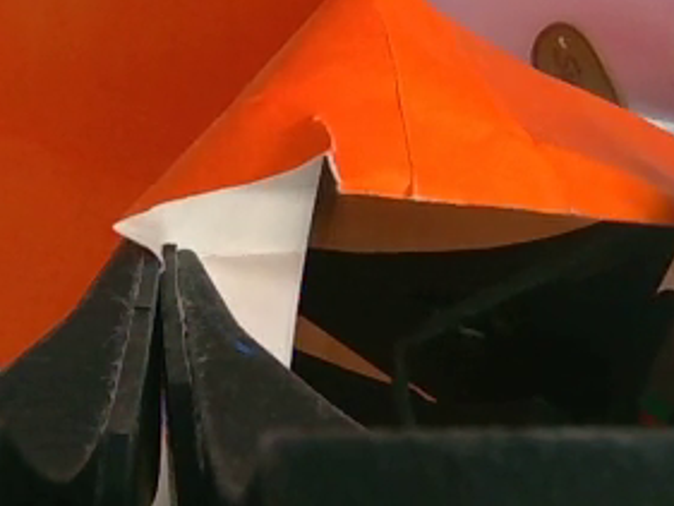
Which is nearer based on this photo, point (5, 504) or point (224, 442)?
point (5, 504)

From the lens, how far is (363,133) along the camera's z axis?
0.146 meters

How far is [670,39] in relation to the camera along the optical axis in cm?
38.1

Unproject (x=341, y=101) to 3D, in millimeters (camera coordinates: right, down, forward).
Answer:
(1, -24, 149)

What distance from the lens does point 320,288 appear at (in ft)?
0.850

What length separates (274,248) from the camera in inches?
6.41

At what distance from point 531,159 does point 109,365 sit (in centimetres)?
9.1

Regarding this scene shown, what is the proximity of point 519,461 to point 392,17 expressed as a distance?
0.452 feet

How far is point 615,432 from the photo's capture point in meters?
0.036

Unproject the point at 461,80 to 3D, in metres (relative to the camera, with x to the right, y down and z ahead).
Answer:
(0.021, -0.030, 0.164)

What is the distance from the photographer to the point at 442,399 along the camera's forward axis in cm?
22.7

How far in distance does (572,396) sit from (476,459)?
0.193 metres

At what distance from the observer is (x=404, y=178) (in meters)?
0.143

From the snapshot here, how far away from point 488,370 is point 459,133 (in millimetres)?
95

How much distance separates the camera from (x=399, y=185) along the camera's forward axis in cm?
14.2

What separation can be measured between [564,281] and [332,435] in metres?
0.188

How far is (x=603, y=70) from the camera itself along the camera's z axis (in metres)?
0.411

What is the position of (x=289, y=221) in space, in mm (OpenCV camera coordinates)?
(-8, -5, 159)
